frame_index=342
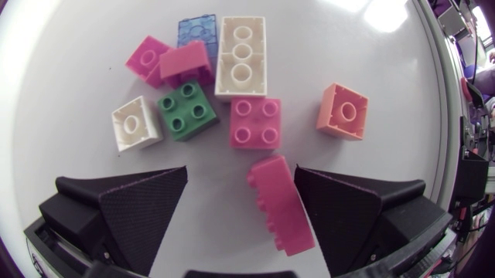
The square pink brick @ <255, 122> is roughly 0.031 meters across.
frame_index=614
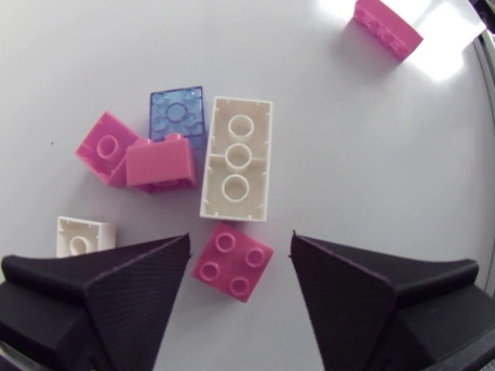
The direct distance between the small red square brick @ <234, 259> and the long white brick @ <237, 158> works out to 0.050 meters.
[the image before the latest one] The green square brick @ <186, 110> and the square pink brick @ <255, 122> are 0.044 meters apart.
